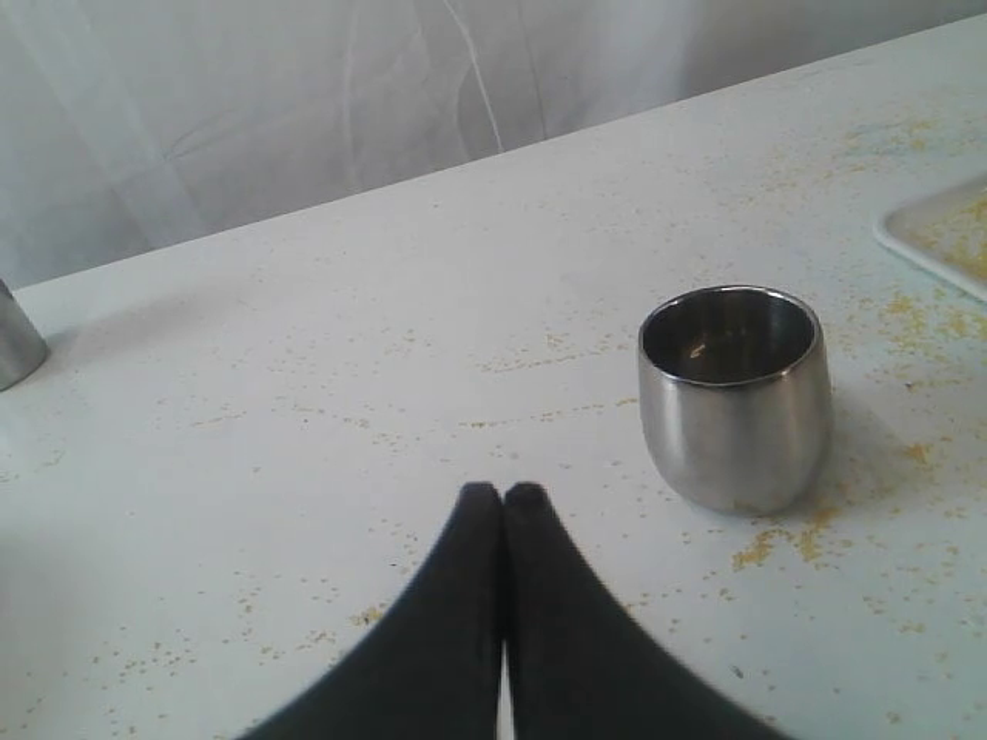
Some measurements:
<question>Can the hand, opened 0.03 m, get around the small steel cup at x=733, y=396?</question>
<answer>no</answer>
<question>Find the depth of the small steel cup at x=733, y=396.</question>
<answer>0.272 m</answer>
